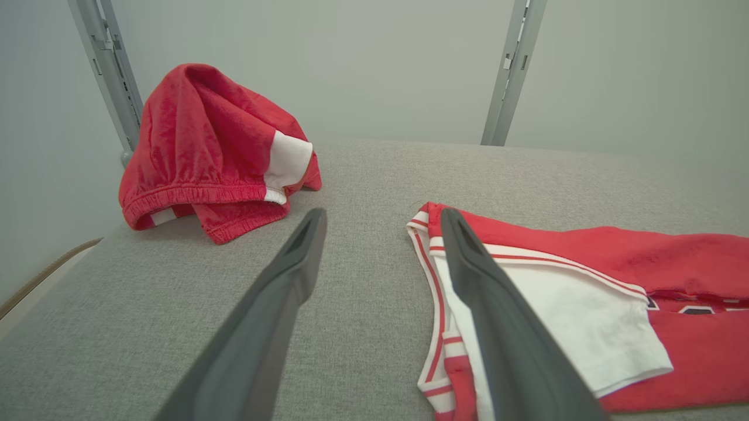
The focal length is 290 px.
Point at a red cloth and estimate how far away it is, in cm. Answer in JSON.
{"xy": [224, 158], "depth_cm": 26.5}
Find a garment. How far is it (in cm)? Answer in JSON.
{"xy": [594, 273], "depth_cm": 20.9}
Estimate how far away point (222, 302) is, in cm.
22.3
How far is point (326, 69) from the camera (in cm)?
72.7
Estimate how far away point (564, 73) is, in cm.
73.0
